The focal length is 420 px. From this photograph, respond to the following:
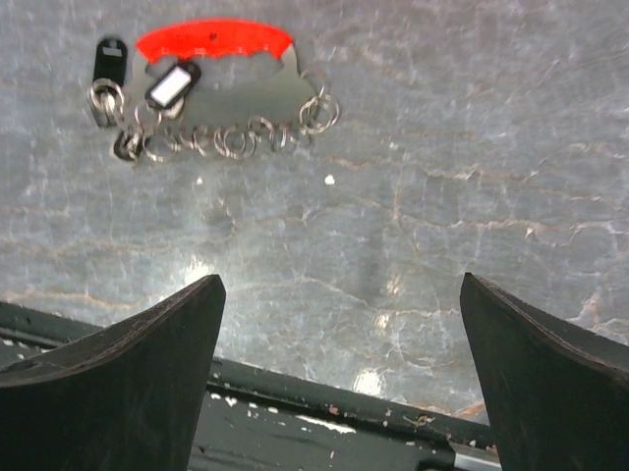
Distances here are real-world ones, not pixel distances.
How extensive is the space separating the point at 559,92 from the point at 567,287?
15.2cm

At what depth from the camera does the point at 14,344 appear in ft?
1.08

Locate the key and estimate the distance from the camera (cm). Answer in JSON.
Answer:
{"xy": [110, 59], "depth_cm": 33.3}

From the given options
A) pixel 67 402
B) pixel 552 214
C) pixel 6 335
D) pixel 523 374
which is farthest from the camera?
pixel 6 335

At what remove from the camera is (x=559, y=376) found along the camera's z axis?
0.259 feet

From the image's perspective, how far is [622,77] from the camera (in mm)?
313

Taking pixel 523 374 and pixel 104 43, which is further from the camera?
pixel 104 43

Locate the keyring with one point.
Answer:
[214, 40]

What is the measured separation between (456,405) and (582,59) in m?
0.29

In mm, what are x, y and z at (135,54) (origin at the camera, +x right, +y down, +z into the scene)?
(-136, -139, 333)

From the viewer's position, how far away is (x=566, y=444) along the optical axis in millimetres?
77

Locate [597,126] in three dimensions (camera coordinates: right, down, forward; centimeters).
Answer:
(22.1, -8.6, 31.3)

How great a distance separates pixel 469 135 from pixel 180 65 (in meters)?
0.23

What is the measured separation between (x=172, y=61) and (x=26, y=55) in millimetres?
111

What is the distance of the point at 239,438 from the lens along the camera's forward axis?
0.32 m

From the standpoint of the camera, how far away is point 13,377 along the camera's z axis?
0.239 feet

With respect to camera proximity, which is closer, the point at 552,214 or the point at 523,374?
the point at 523,374

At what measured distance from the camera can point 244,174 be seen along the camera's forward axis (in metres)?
0.33

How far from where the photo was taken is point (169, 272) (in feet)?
1.07
